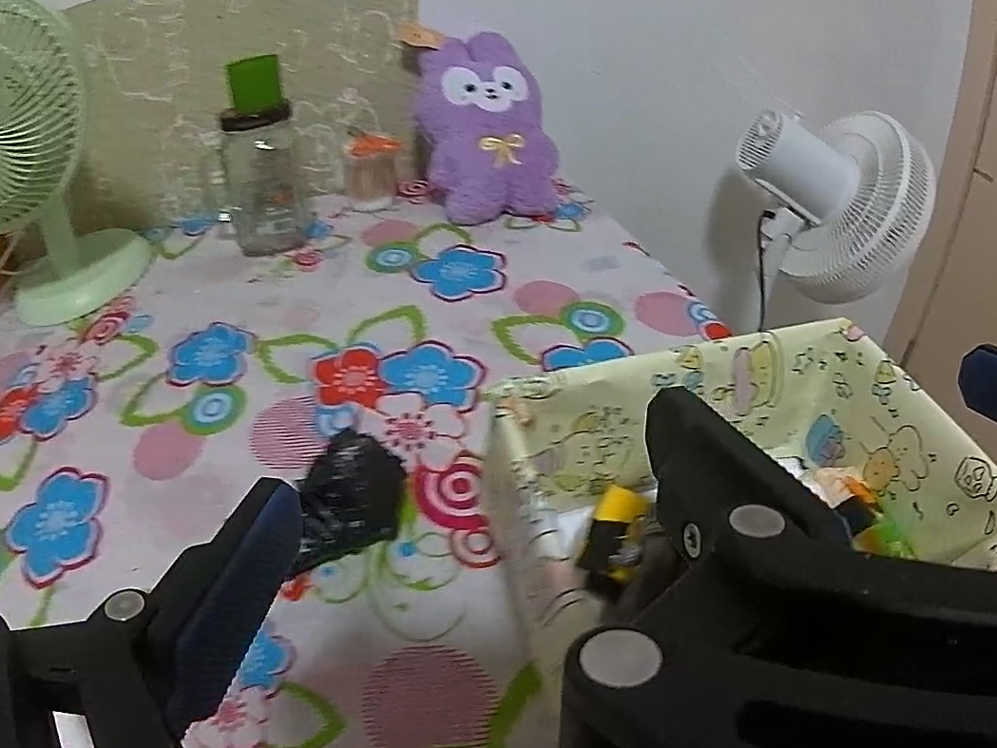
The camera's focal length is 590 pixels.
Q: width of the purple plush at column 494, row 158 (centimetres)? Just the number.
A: 11.7
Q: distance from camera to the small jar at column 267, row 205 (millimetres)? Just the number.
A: 500
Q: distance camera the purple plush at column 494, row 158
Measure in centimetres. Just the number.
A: 56.0
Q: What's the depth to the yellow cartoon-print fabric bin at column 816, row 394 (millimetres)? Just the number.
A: 292
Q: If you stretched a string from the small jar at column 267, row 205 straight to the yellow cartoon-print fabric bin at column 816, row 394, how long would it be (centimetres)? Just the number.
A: 47.3
